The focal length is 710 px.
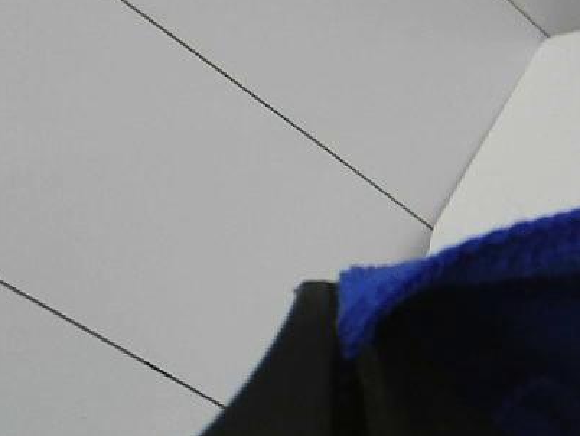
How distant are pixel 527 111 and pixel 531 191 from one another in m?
0.176

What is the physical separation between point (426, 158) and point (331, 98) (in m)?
0.186

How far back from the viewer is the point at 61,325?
93.4cm

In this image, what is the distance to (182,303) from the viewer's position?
3.238 feet

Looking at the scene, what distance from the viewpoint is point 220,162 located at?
98.4 cm

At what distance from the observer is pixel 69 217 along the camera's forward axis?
3.051ft

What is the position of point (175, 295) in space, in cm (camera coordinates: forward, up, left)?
(98.3, -10.2, 15.2)

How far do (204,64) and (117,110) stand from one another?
0.130 m

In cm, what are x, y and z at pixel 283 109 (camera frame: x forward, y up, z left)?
(100.5, 15.5, 1.0)

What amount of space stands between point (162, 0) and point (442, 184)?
0.503 m

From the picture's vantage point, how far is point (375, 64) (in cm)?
104.3

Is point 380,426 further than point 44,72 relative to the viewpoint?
No

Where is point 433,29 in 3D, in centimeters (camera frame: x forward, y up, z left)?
(106.6, 29.0, -22.1)

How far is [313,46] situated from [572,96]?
1.275 ft

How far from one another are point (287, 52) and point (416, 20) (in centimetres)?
21.4

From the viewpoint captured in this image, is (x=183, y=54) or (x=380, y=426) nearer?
(x=380, y=426)

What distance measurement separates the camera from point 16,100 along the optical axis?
0.894 metres

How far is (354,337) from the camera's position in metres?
0.099

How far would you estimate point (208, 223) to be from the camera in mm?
988

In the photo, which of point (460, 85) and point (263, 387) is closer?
point (263, 387)

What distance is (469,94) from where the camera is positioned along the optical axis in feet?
3.620
